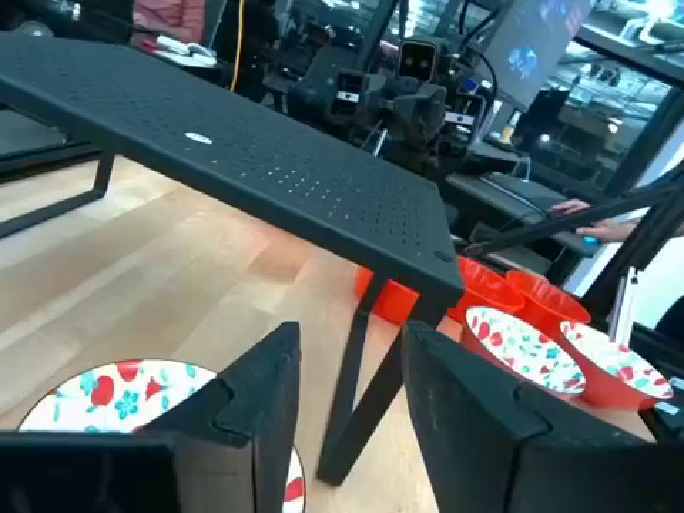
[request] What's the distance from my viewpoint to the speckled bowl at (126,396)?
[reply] Roughly 222 millimeters
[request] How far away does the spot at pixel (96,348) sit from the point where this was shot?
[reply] Roughly 289 millimeters
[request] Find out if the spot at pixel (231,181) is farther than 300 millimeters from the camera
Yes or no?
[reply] No
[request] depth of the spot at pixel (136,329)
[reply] Roughly 321 millimeters
